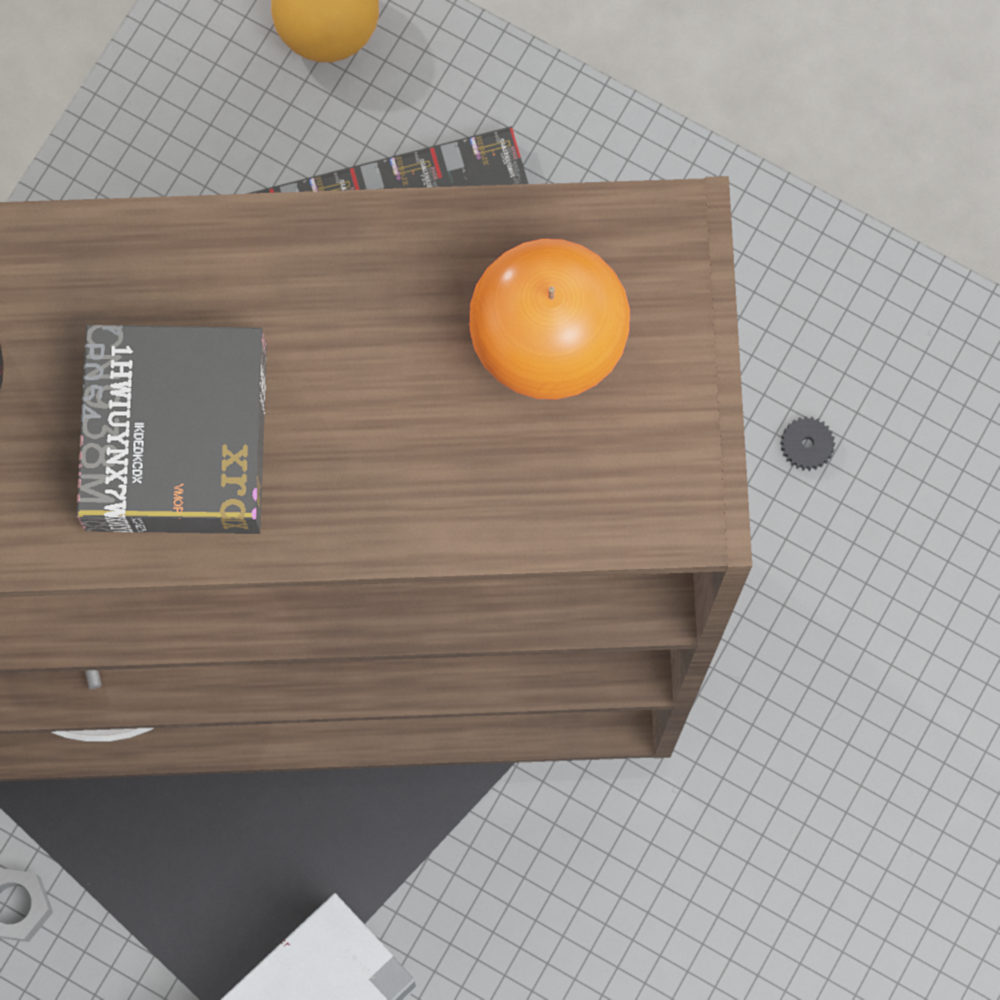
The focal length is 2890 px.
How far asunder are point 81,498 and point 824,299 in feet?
2.37

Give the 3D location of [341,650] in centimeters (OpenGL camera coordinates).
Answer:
(-7.5, -7.1, -136.8)

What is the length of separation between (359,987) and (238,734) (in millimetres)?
184

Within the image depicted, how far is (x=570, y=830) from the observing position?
170.6 cm

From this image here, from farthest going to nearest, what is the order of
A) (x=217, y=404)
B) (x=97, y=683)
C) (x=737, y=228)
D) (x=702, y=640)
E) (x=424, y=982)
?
(x=737, y=228)
(x=424, y=982)
(x=97, y=683)
(x=702, y=640)
(x=217, y=404)

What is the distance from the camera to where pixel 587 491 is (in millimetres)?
1209

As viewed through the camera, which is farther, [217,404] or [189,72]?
[189,72]

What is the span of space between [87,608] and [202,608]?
0.06 metres

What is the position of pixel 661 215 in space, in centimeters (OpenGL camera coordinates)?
(6.9, 12.2, -123.8)

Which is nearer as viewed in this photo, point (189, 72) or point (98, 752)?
point (98, 752)

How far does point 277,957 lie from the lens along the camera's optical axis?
1.61 m

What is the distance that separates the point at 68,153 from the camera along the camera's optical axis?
1.80 meters

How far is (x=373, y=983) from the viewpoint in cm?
160.5

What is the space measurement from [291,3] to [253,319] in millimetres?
588

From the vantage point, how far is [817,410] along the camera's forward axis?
5.800 feet

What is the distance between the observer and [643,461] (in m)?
1.21

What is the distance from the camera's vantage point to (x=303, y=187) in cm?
178.1
